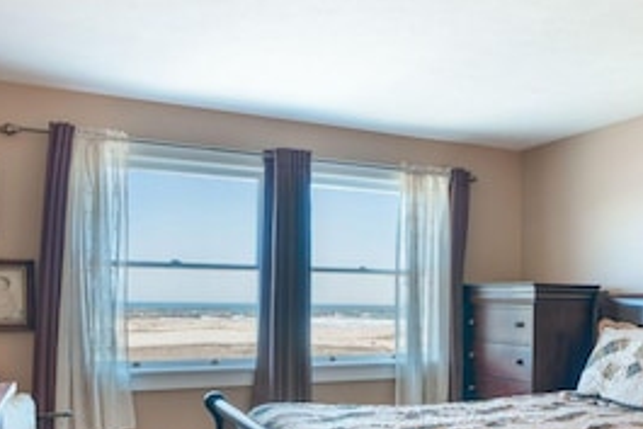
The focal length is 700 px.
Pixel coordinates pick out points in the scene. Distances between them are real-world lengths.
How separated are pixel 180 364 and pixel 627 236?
2.65m

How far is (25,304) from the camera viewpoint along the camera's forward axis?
156 inches

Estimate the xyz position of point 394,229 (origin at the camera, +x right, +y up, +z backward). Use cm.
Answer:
(48, -10, -454)

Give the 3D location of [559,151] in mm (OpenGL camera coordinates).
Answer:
(1590, 432, -4576)

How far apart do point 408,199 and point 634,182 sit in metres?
1.40

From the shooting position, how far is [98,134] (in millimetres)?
4043

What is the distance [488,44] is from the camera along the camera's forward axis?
118 inches

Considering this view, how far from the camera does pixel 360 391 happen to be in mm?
4360

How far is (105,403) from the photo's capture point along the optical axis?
3893 mm

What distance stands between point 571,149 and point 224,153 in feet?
7.02

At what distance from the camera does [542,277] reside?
4.64 m

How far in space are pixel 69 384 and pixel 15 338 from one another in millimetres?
361

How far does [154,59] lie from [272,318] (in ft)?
4.77

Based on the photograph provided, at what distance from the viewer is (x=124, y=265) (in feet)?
13.3

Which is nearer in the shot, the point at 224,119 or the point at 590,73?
the point at 590,73

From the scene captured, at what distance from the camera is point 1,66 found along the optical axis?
3833 mm

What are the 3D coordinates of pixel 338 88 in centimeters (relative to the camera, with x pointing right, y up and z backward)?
(12, 61, -373)

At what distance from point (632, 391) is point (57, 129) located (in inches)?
121

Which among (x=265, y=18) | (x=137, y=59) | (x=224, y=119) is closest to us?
(x=265, y=18)

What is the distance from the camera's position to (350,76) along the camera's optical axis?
352 cm

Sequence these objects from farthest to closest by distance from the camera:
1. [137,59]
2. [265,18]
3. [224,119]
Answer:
[224,119] > [137,59] > [265,18]

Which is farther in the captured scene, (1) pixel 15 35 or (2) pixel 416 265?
(2) pixel 416 265

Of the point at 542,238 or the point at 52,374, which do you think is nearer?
the point at 52,374
